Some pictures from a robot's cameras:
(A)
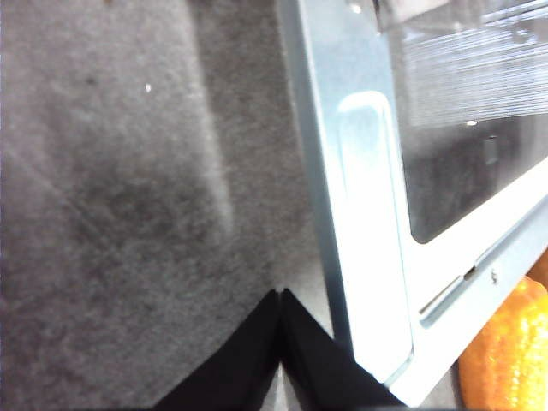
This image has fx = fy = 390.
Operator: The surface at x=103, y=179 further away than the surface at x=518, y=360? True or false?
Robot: False
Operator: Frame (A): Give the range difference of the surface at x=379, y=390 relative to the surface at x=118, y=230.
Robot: Approximately -29 millimetres
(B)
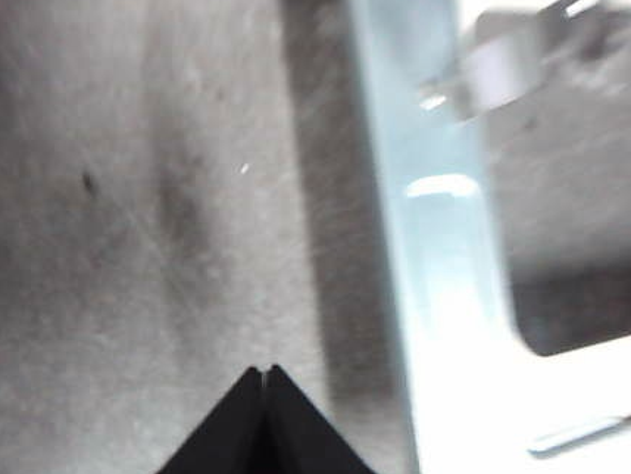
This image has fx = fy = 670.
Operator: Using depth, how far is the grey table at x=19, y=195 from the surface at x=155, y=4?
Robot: Approximately 63 millimetres
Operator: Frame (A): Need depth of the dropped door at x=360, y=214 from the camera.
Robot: Approximately 90 millimetres
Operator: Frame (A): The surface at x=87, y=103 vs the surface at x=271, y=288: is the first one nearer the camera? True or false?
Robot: True
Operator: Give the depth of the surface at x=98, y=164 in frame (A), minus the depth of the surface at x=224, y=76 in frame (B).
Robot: -92 millimetres
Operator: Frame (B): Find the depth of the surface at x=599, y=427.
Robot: Approximately 176 millimetres
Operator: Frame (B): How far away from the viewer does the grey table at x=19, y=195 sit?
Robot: Approximately 154 millimetres
